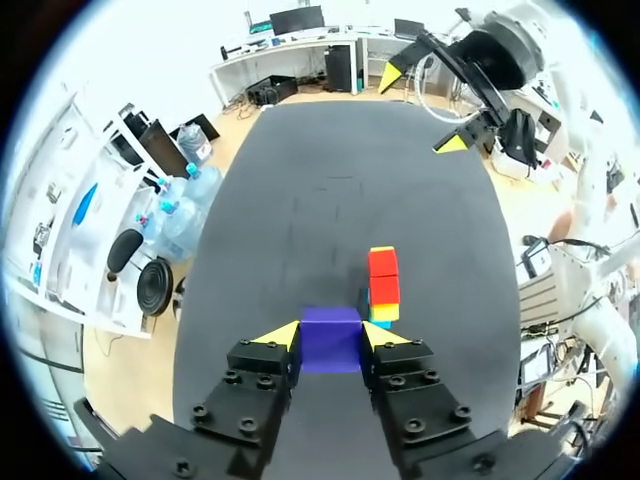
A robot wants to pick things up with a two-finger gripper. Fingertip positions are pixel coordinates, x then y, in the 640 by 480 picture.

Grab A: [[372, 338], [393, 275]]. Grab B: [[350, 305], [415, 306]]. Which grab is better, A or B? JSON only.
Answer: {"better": "B", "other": "finger_hits_object"}

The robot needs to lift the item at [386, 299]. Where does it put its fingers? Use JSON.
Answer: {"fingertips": [[358, 292], [401, 286]]}

